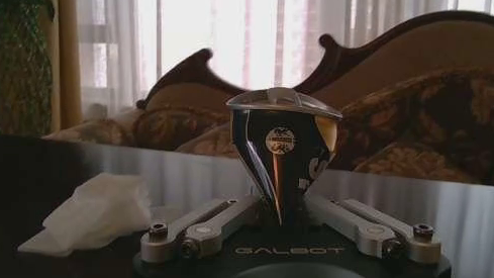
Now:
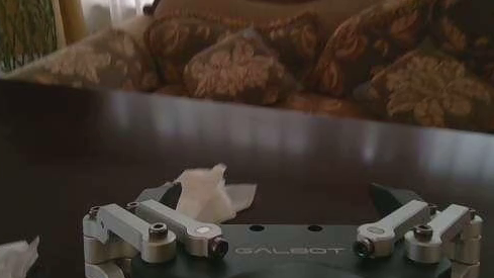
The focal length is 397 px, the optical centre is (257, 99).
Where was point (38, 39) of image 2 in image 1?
[32, 130]
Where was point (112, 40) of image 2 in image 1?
[100, 129]
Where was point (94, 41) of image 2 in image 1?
[82, 129]
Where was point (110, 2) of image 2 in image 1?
[109, 102]
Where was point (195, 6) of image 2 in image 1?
[185, 101]
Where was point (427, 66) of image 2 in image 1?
[408, 156]
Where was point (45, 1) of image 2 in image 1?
[45, 95]
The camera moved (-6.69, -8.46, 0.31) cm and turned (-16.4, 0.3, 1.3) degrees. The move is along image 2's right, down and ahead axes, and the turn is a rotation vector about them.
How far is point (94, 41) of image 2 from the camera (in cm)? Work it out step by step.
Same point in image 1: (82, 129)
Lens distortion: small
Without the rotation = (82, 129) rotated by (16.4, -0.3, -1.3) degrees = (76, 18)
Disparity in y = 18 - 41 = -23 px
Pixels from centre = 18 - 99 = -81 px
Depth = (focal length * move down - pixels from centre * move ahead) / disparity = (397 * (-8.46) - (-81) * 0.31) / (-23) = (-3358.62 - (-25.11)) / (-23) = -3333.51 / (-23) = 144.9 cm
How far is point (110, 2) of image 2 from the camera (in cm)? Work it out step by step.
Same point in image 1: (109, 102)
Lens distortion: small
Without the rotation = (109, 102) rotated by (16.4, -0.3, -1.3) degrees = (100, -11)
Disparity in y = -11 - 2 = -13 px
Pixels from centre = -11 - 99 = -110 px
Depth = (focal length * move down - pixels from centre * move ahead) / disparity = (397 * (-8.46) - (-110) * 0.31) / (-13) = (-3358.62 - (-34.1)) / (-13) = -3324.52 / (-13) = 255.7 cm
